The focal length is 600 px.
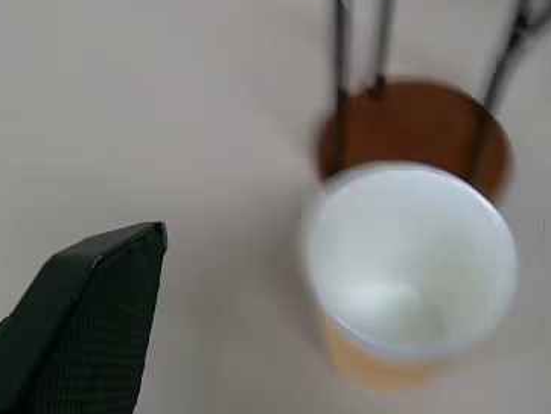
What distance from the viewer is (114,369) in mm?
81

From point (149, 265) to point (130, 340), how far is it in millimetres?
14

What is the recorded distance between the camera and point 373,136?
32.2 centimetres

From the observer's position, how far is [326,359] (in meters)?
0.273

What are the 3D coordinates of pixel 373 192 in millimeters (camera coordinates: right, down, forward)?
(38, -6, 229)

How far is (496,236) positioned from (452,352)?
4.4cm

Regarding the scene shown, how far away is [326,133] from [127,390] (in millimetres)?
262

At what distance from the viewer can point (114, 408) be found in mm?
81

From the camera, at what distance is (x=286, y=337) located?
11.02 inches

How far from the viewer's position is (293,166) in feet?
1.077

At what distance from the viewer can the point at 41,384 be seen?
0.206 feet

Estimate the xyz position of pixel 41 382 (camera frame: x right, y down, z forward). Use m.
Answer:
(-0.024, 0.018, 0.063)

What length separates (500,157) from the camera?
1.009 feet

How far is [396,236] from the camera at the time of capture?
24.8 centimetres

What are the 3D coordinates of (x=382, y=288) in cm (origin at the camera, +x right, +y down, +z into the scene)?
(5.0, 3.8, 27.8)
